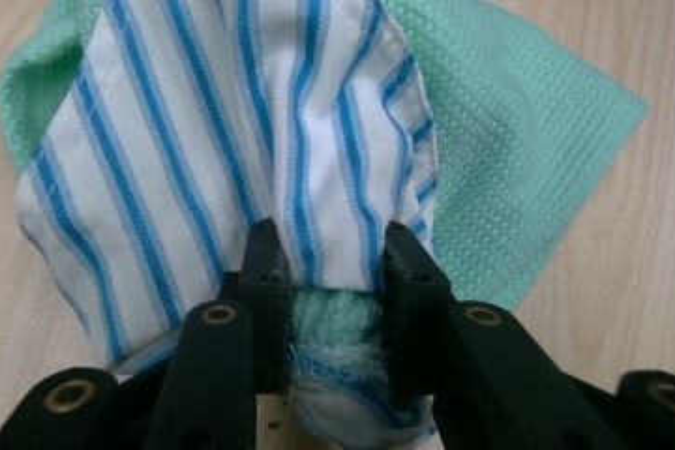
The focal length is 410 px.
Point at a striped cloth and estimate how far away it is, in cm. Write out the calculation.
Position in the image: (244, 113)
Edge pixels: (19, 220), (423, 86)
Apparent span = √((423 − 19)² + (220 − 86)²) = 426 px
Real span ≈ 9.2 cm
Distance = focal length × real span / apparent span = 410 × 9.2 / 426 = 8.9 cm
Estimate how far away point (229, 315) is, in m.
0.071
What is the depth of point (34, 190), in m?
0.083
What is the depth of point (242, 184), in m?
0.097
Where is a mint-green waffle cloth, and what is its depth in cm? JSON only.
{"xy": [537, 119], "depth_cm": 11.2}
